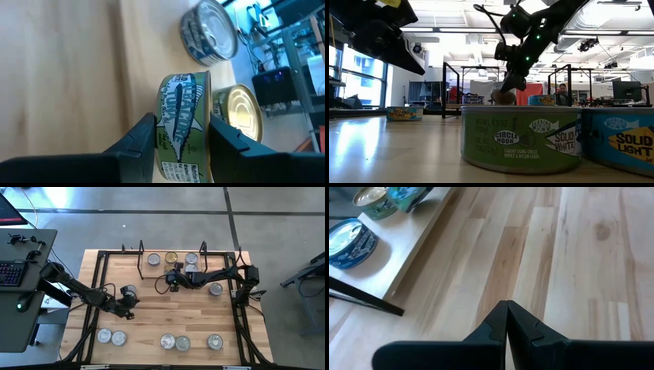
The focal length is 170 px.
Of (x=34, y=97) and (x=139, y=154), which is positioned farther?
(x=34, y=97)

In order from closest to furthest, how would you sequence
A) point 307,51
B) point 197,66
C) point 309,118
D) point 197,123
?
point 197,123 < point 197,66 < point 307,51 < point 309,118

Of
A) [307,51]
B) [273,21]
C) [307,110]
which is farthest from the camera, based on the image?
[273,21]

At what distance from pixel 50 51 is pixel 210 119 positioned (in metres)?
0.156

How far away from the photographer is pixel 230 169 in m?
0.068

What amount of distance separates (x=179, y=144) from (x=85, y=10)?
0.594ft

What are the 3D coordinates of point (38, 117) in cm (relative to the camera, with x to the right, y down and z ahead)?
(-10.7, 2.2, 13.7)

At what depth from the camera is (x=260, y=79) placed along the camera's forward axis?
2.392 meters

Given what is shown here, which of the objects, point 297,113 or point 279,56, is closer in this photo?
point 297,113

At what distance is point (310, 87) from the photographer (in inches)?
95.32

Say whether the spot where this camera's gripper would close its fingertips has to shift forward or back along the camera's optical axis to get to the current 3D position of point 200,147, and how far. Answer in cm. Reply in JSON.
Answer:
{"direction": "back", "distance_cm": 2.3}

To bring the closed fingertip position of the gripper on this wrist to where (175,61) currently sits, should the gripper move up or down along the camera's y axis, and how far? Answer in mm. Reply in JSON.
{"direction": "up", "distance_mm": 55}

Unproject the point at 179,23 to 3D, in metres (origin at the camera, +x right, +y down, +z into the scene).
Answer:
(0.019, -0.090, 0.215)

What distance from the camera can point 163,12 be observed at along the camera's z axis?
0.198m

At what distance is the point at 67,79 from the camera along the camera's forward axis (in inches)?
6.20

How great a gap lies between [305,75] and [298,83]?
0.543 meters

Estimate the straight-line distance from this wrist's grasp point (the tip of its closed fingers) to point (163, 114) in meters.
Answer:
0.019

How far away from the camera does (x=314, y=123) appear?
11.263 ft

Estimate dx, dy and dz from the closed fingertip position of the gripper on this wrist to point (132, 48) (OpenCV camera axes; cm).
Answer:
(-4.3, -6.1, 5.1)

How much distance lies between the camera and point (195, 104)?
90mm

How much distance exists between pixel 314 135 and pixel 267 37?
2.450m

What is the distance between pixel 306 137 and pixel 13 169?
4.794m

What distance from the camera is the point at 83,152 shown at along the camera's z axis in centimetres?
15.3

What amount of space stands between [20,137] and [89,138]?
0.168 ft

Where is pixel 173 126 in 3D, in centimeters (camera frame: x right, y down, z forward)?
(0.4, 1.9, 9.1)

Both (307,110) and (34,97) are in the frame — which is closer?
(34,97)

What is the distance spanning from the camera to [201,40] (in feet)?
0.634
